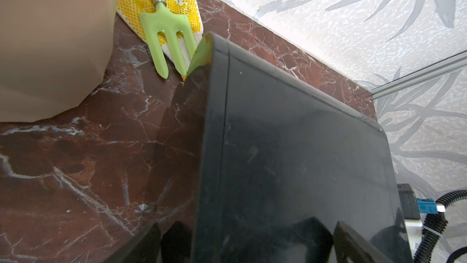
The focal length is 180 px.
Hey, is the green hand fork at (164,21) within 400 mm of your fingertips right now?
yep

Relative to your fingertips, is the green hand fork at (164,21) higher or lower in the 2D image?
higher

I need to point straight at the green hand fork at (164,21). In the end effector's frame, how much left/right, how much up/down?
left by 119 mm, up by 105 mm

